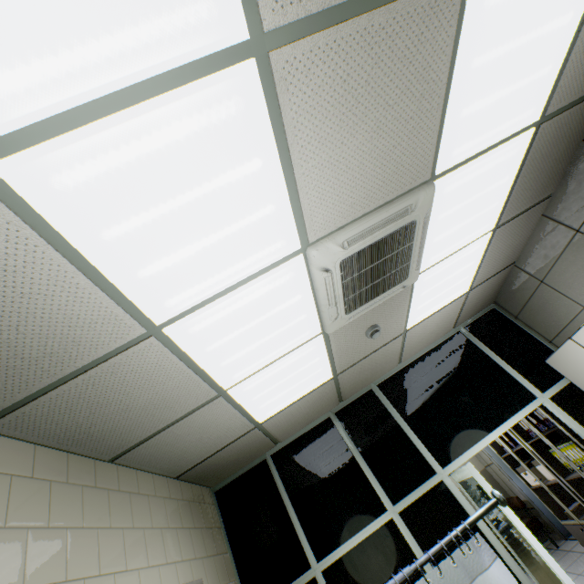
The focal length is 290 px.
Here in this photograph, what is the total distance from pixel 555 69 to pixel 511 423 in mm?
3540

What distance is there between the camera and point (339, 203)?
1702 mm

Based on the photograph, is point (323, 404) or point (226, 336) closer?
point (226, 336)

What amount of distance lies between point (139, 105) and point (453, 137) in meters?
1.76

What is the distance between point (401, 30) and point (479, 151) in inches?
45.9

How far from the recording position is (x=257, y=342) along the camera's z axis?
2.19 meters

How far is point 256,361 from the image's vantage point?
2.35m

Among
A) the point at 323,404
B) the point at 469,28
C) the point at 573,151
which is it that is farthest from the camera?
the point at 323,404

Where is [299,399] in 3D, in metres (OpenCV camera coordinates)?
(0.09, 1.21, 3.28)

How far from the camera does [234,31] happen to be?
987 mm

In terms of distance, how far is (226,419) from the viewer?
2.73 metres

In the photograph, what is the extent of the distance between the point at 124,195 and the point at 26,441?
5.45 feet

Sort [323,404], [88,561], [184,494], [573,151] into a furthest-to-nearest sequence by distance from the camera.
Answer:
[323,404], [184,494], [573,151], [88,561]

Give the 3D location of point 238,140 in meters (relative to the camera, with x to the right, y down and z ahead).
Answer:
(-0.22, -0.63, 1.22)

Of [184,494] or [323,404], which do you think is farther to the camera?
[323,404]

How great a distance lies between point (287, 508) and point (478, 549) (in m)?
3.15

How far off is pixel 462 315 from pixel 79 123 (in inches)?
179

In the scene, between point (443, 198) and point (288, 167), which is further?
point (443, 198)

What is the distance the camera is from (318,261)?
185 centimetres

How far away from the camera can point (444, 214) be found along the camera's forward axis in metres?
2.31

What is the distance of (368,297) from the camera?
242 cm

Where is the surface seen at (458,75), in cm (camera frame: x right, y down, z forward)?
(87, -114, 153)

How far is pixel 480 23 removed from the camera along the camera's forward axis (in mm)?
1404
